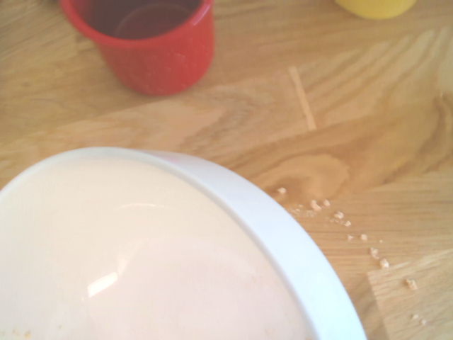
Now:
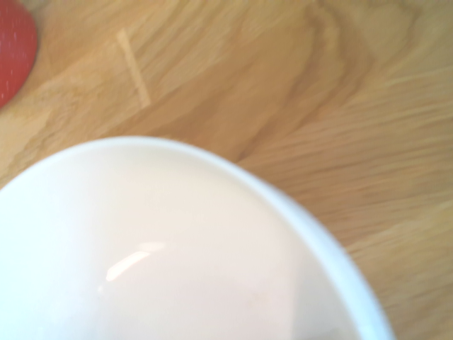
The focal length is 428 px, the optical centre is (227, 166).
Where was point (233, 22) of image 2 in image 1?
[383, 90]
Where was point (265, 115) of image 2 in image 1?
[403, 159]
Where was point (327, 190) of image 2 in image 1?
[441, 215]
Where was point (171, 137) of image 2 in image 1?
[333, 157]
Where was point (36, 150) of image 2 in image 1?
[210, 138]
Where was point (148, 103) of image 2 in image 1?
[315, 127]
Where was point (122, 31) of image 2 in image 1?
[294, 67]
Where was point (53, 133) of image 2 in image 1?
[227, 128]
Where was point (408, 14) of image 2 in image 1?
out of view
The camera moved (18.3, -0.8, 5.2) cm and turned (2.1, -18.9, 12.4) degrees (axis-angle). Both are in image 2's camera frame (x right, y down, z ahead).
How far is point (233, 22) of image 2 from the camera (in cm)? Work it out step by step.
Match in image 1: (383, 90)
Lens distortion: small
Without the rotation = (383, 90) rotated by (-2.1, 18.9, -12.4) degrees = (545, 38)
Parallax in x = 545 − 233 = 312 px
Pixels from centre = 545 − 227 = 318 px
Depth = (focal length × move right − pixels from centre × move ahead) / parallax = (428 × 18.3 − 318 × 5.2) / 312 = (7832.4 − 1653.6) / 312 = 6178.8 / 312 = 19.8 cm
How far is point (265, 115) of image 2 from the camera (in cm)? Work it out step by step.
Match in image 1: (403, 159)
Lens distortion: small
Without the rotation = (403, 159) rotated by (-2.1, 18.9, -12.4) degrees = (595, 111)
Parallax in x = 595 − 265 = 330 px
Pixels from centre = 595 − 227 = 368 px
Depth = (focal length × move right − pixels from centre × move ahead) / parallax = (428 × 18.3 − 368 × 5.2) / 330 = (7832.4 − 1913.6) / 330 = 5918.8 / 330 = 17.9 cm
